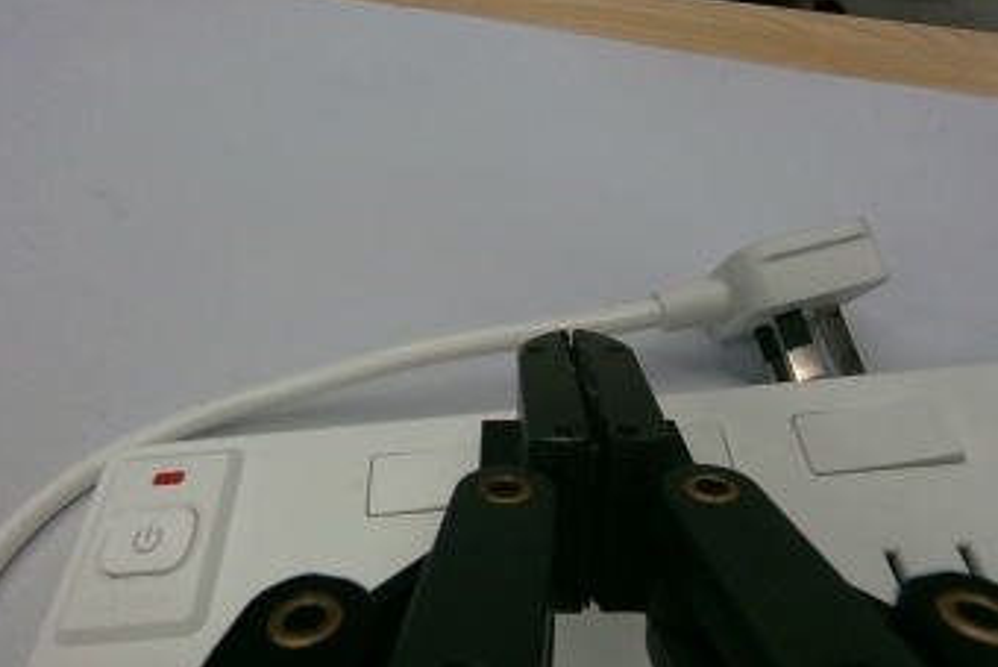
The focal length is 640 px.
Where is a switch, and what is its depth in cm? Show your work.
Position in the image: (148, 547)
Edge pixels: (105, 546), (192, 538)
Size in pixels = sqrt((192 - 105)**2 + (546 - 538)**2) = 87 px
Physical size ~ 1.8 cm
Distance = focal length * physical size / size in pixels = 640 * 1.8 / 87 = 13.2 cm
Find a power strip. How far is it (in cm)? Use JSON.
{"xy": [958, 468], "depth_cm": 12.1}
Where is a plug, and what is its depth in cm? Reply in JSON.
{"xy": [788, 280], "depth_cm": 14.5}
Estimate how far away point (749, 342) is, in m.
0.18
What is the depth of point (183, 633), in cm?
11.5
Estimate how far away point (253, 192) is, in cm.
24.1
